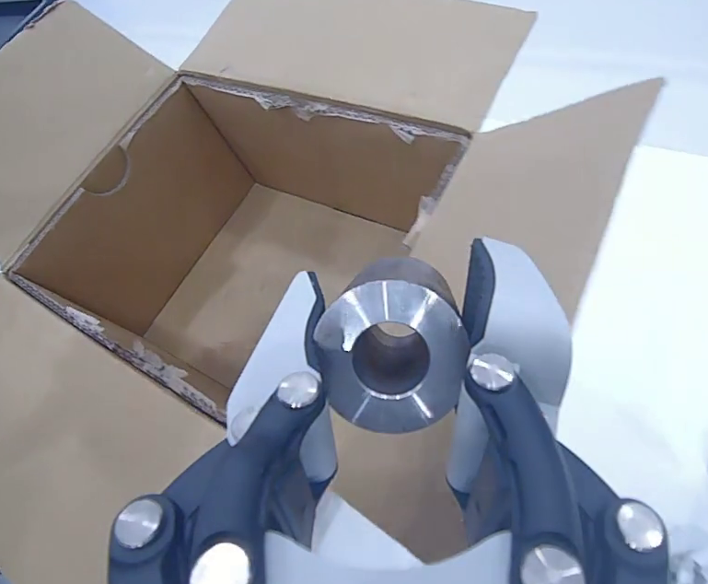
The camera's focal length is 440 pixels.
Who is nearer to the camera, the box @ <110, 140> or the metal cylinder @ <388, 356>? Tell me briefly. Answer: The metal cylinder, it seems.
What's the spatial distance between the point at <702, 348> and the metal cylinder @ <388, 356> (millimeters)? Answer in a sentence. Answer: I get 346 millimetres.
Please determine whether the metal flanged disc @ <350, 335> is closer to the camera than the point at <13, 528>. Answer: yes
